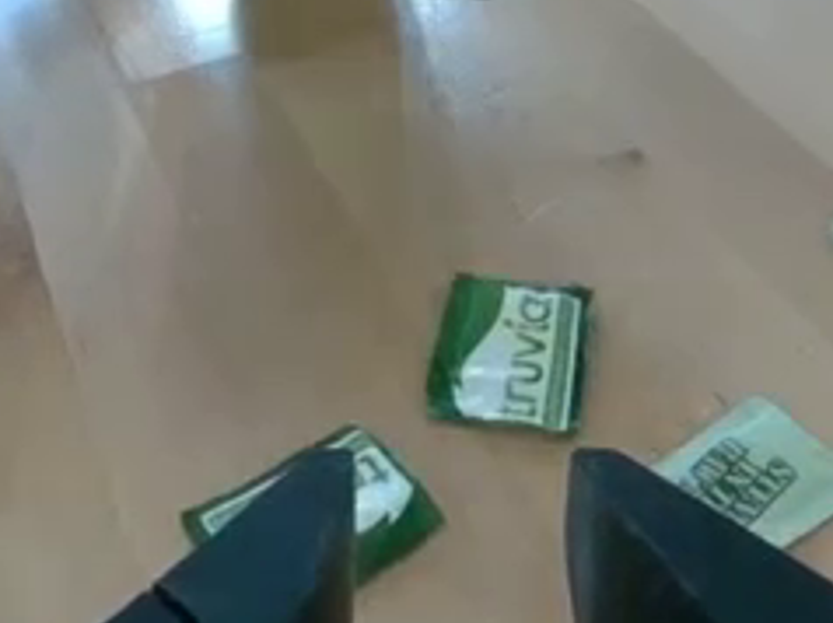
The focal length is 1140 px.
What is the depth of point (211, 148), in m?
0.384
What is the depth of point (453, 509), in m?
0.273
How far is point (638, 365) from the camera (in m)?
0.300
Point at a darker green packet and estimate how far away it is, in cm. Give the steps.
Position in the image: (509, 351)
Edge pixels: (434, 346), (587, 362)
Size in pixels = √((587 - 434)² + (362 - 346)²) = 154 px
Physical size ≈ 4.1 cm
Depth = focal length × physical size / size in pixels = 1140 × 4.1 / 154 = 30.4 cm
